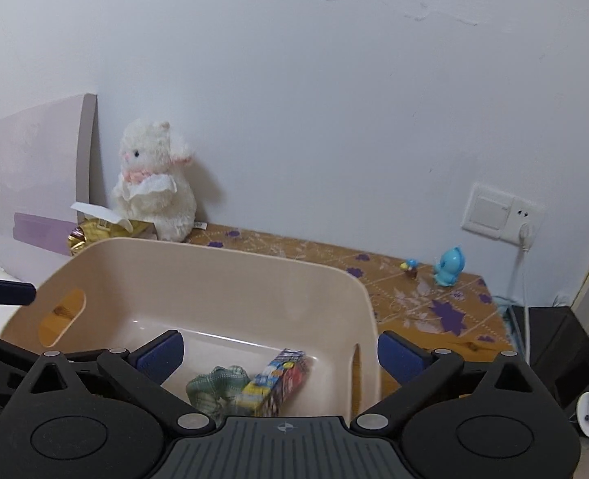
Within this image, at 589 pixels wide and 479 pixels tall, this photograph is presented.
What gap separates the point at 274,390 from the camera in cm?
23.4

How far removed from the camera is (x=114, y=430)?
0.045 meters

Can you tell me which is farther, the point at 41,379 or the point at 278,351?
the point at 278,351

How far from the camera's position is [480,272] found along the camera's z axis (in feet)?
1.727

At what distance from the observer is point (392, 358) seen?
4.53 inches

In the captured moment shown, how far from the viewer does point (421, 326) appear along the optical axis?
0.387 metres

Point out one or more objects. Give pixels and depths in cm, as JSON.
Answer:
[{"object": "patterned mat", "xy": [409, 298], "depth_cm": 44.2}, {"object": "wall socket", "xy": [502, 213], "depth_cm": 46.4}, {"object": "cloth", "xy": [215, 388], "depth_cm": 22.6}]

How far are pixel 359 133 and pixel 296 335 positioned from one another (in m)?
0.337

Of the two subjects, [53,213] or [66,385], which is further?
[53,213]

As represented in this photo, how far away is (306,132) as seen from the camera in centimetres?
49.1

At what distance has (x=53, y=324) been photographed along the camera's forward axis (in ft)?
1.005

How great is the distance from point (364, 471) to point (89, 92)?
0.772 metres

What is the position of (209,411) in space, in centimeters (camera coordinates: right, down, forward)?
(-7.1, 14.2, 21.6)

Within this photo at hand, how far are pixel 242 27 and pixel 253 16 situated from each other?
0.088 feet

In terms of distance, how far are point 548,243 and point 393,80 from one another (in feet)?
1.470

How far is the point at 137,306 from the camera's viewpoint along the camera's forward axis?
0.333 metres

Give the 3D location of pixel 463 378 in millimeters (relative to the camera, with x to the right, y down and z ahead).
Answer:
(54, 42, 77)

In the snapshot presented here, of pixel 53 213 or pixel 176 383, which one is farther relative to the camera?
pixel 53 213
